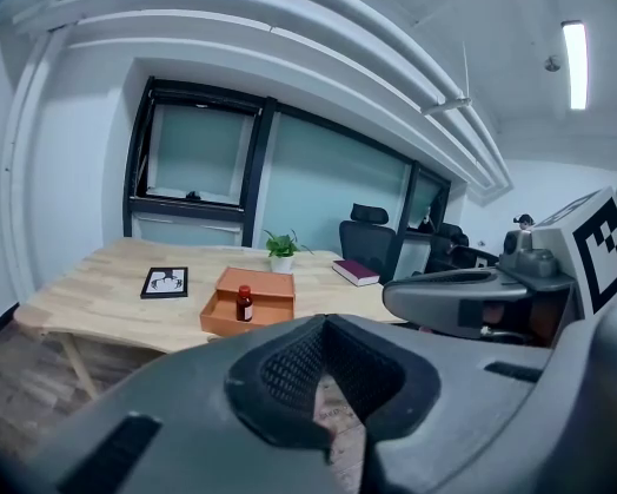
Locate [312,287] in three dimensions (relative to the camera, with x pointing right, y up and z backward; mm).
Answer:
(17, -173, -763)

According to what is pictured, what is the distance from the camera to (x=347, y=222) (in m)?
1.37

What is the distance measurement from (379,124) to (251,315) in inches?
58.93

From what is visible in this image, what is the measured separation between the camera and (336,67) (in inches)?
31.81

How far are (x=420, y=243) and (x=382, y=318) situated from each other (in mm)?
2213

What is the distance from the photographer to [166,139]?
1.01 metres

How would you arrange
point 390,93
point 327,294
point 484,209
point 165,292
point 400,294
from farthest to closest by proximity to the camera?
point 484,209
point 390,93
point 327,294
point 165,292
point 400,294

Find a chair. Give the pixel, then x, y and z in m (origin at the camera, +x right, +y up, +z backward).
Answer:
(366,238), at (0.475, 0.063, -1.402)

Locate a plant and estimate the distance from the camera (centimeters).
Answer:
[284, 245], 78.9 centimeters

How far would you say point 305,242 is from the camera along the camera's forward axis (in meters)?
1.61

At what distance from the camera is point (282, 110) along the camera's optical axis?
112.3 centimetres

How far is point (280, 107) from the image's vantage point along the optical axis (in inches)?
43.79

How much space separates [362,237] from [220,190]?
1.20m

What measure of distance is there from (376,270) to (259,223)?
40.39 inches

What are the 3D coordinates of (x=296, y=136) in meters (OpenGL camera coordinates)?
(-0.112, 0.894, -1.281)

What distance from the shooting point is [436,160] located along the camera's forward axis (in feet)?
4.96

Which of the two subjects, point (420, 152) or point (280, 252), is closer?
point (280, 252)

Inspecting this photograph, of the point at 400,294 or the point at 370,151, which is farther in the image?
the point at 370,151

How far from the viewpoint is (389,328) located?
0.273 feet
